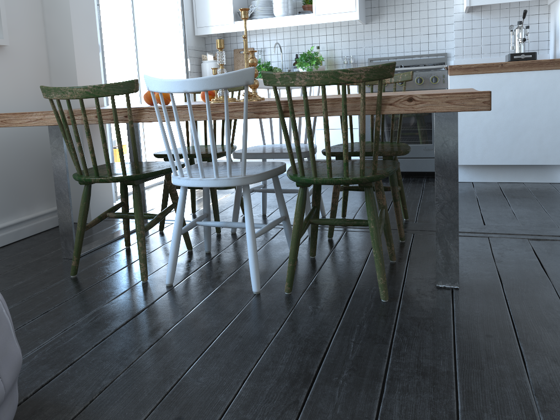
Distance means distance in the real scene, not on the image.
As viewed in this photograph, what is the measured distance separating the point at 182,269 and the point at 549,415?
1467 mm

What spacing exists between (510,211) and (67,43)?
2.77 metres

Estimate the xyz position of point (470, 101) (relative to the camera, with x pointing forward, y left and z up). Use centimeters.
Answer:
(151, -61, 35)

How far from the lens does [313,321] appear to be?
1.64m

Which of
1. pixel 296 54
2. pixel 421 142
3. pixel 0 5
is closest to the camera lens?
pixel 0 5

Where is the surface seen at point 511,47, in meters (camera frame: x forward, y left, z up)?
(3.66, -1.81, 1.26)

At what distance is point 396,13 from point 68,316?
147 inches

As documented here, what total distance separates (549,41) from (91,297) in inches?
152

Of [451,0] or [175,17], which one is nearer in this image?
[451,0]

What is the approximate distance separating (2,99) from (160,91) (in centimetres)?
138

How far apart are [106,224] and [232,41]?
2.60m

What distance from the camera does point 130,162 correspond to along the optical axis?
7.76ft

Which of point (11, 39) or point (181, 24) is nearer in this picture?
point (11, 39)

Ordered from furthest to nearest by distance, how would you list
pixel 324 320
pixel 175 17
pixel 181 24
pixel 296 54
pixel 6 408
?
pixel 175 17
pixel 296 54
pixel 181 24
pixel 324 320
pixel 6 408

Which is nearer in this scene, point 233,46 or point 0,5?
point 0,5

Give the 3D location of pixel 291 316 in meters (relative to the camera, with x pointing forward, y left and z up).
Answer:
(1.68, -0.04, -0.35)

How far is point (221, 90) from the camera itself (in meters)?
2.32

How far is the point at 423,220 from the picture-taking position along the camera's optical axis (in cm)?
272

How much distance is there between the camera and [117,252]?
2463 millimetres

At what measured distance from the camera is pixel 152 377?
1373 mm

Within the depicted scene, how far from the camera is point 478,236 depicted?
7.88 ft

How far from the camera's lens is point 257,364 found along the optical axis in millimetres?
1409

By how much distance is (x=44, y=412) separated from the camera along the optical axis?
4.12 ft
